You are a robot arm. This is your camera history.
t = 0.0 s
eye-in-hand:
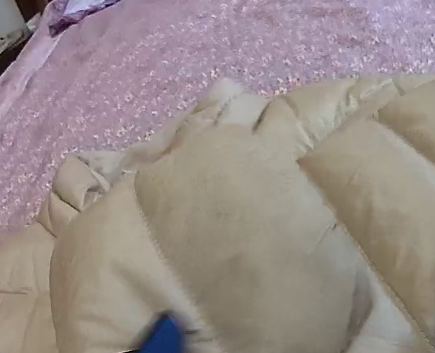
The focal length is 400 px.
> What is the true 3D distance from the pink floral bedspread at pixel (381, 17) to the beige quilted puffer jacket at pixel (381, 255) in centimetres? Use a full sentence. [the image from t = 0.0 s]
The direct distance between the pink floral bedspread at pixel (381, 17) and the beige quilted puffer jacket at pixel (381, 255) works out to 34.0cm.
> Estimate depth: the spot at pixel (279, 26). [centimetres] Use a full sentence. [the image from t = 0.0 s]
The spot at pixel (279, 26) sits 44.6cm from the camera.
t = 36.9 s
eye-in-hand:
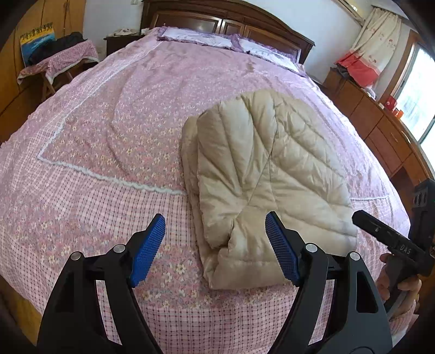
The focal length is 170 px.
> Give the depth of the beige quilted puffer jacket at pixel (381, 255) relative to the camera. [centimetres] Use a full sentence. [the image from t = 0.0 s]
The beige quilted puffer jacket at pixel (381, 255) has a depth from the camera of 12.6cm.
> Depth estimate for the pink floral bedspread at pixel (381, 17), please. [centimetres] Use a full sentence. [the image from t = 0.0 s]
The z-distance from the camera to the pink floral bedspread at pixel (381, 17) is 37.4cm.
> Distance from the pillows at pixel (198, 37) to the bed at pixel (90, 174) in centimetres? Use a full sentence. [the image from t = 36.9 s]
The actual distance between the bed at pixel (90, 174) and the pillows at pixel (198, 37) is close to 144.8cm.
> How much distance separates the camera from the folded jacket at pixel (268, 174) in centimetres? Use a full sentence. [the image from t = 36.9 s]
In camera coordinates, the folded jacket at pixel (268, 174) has a depth of 18.2cm.
